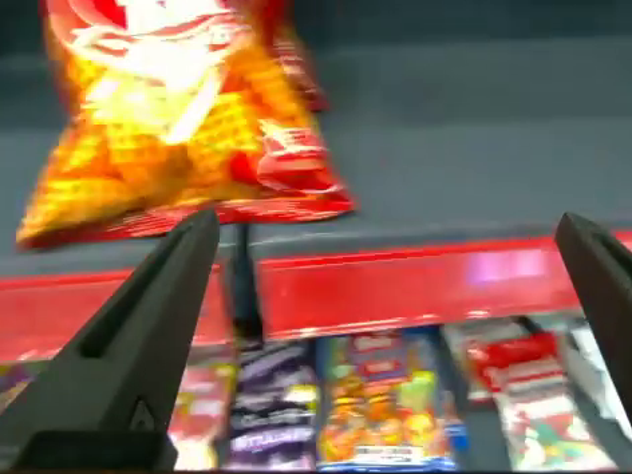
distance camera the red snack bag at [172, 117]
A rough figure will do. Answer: 8 inches.
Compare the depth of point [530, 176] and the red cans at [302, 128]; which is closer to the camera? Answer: Not in frame.
